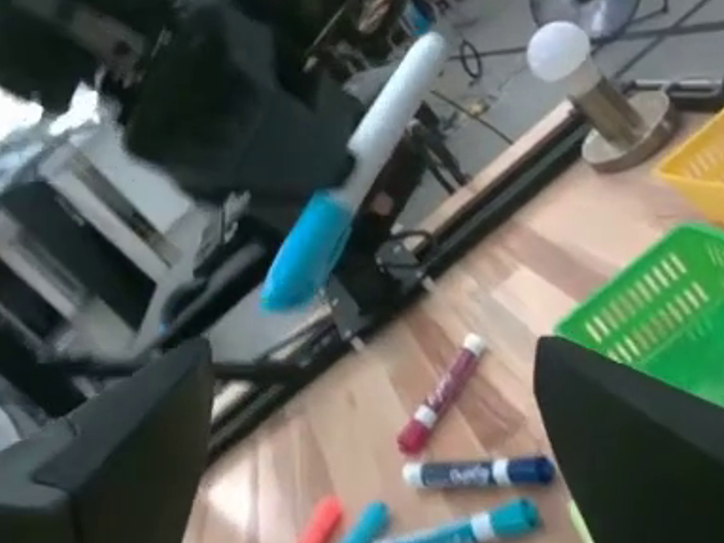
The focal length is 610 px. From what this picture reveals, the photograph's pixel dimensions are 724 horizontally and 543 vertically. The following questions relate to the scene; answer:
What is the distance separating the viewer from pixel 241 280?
1175mm

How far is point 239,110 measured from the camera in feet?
0.605

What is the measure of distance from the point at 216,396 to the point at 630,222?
0.567m

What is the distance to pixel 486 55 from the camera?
4.305 metres

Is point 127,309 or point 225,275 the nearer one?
point 225,275

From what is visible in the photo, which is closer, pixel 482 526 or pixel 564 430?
pixel 564 430

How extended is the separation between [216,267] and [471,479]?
2.922ft

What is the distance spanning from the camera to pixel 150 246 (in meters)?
4.404

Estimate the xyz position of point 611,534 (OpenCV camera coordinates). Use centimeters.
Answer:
(3.4, 3.6, 8.8)

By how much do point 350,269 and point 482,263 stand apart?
5.84 inches

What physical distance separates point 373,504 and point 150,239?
167.25 inches

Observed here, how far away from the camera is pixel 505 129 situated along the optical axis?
3428 millimetres

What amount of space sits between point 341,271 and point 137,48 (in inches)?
21.18

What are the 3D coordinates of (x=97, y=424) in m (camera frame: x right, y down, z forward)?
(-0.032, 0.018, 0.071)

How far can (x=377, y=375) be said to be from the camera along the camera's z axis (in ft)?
2.116

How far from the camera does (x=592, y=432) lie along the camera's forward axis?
0.091 meters

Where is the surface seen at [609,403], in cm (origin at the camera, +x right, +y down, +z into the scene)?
(3.3, 1.8, 8.6)

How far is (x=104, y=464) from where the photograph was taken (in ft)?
0.209

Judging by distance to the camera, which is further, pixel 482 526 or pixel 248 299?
pixel 248 299

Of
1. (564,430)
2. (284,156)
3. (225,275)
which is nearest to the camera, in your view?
(564,430)

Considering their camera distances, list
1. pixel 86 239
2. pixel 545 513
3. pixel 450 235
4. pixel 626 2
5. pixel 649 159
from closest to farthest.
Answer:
pixel 545 513 → pixel 649 159 → pixel 450 235 → pixel 626 2 → pixel 86 239

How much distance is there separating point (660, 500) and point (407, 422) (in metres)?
0.485

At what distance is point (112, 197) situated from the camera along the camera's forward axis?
4276 millimetres
